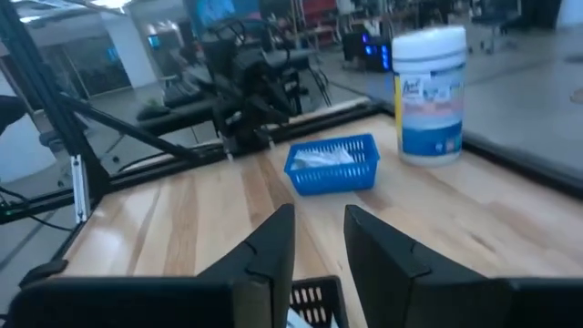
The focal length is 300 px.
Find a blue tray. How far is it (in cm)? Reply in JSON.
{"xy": [344, 177], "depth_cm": 46.9}
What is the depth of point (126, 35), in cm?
337.3
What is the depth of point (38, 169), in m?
3.196
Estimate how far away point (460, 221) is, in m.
0.377
